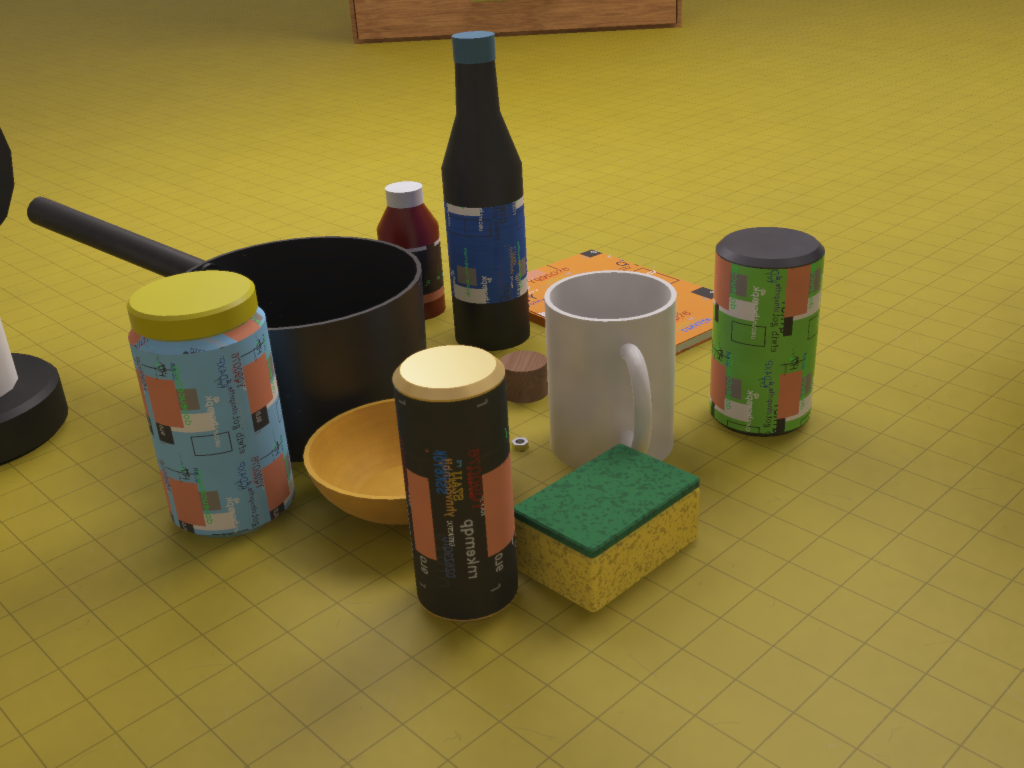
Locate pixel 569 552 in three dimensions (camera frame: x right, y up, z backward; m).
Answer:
(0.029, -0.084, -0.531)

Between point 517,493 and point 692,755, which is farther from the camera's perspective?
point 517,493

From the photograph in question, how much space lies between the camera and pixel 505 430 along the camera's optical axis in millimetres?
502

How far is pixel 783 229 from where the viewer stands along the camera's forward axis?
0.674 m

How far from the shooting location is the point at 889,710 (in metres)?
0.470

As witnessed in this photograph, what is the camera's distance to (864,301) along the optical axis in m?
0.868

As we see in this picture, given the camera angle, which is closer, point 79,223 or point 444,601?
point 444,601

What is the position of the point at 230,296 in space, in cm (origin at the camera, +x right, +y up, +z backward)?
(-15.1, 4.7, -56.9)

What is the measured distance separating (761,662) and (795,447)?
20.3cm

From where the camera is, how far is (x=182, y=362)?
55.7 cm

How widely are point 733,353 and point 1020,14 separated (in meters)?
1.758

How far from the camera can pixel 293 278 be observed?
2.625ft

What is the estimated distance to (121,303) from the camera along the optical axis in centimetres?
94.8

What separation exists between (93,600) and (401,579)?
16.5 centimetres

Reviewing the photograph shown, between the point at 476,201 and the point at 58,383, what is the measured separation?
32.0 centimetres

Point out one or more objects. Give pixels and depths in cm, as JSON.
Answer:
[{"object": "jar", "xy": [211, 401], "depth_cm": 56.9}, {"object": "bottle", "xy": [484, 207], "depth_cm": 76.8}]

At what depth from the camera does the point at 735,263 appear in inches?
25.12

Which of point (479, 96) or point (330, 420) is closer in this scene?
point (330, 420)
